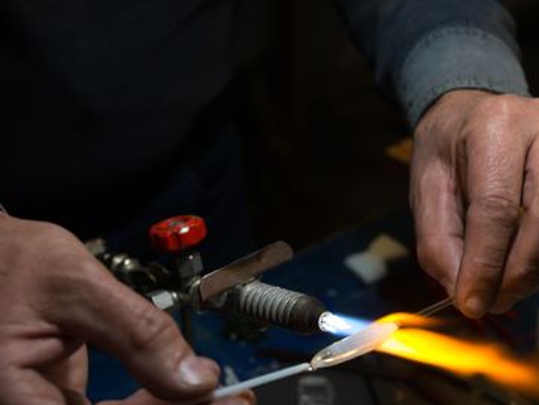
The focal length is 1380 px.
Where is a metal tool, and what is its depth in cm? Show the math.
Pixel: (215, 284)
Opposite edges: (90, 242), (338, 317)
Span in the image = sqrt((338 - 90)^2 + (317 - 242)^2) = 259 px
Physical span ≈ 12.5 cm
Distance from the camera = focal length * physical span / span in the image = 1380 * 12.5 / 259 = 66.6 cm
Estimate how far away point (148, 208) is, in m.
0.939
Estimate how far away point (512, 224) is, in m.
0.716
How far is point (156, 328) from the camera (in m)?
0.605
